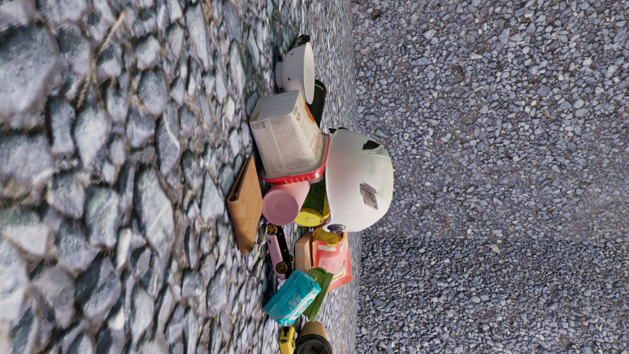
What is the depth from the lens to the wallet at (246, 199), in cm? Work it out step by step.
Edge pixels: (252, 156), (242, 254)
Real size across the view: about 14.6 cm
Size in pixels = sqrt((252 - 242)^2 + (254 - 156)^2) = 99 px
Focal length: about 450 px
Distance = focal length * real size / size in pixels = 450 * 14.6 / 99 = 66.4 cm
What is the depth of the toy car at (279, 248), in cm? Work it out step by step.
Edge pixels: (270, 223), (285, 279)
Real size across the view: about 10.4 cm
Size in pixels = sqrt((285 - 270)^2 + (279 - 223)^2) = 58 px
Distance = focal length * real size / size in pixels = 450 * 10.4 / 58 = 80.7 cm
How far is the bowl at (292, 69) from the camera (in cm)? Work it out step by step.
Edge pixels: (308, 41), (308, 104)
Real size across the view: about 12.2 cm
Size in pixels = 104 - 41 = 63 px
Distance = focal length * real size / size in pixels = 450 * 12.2 / 63 = 87.1 cm
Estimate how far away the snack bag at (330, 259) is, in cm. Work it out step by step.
Edge pixels: (321, 227), (328, 291)
Real size across the view: about 16.6 cm
Size in pixels = sqrt((328 - 321)^2 + (291 - 227)^2) = 64 px
Distance = focal length * real size / size in pixels = 450 * 16.6 / 64 = 116.7 cm
